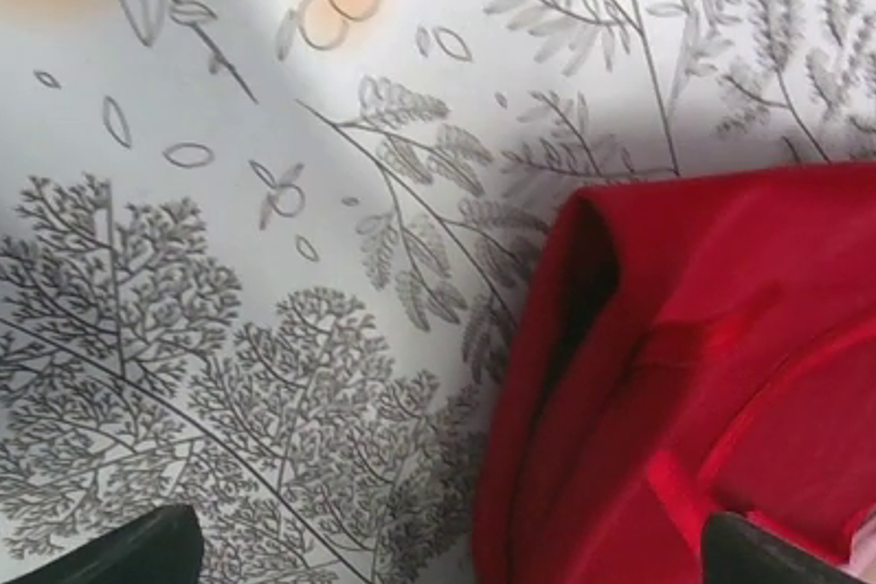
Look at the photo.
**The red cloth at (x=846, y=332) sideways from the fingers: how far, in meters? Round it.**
Roughly 0.12 meters to the right.

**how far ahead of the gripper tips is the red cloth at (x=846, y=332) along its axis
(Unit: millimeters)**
The red cloth at (x=846, y=332) is 114 millimeters ahead.

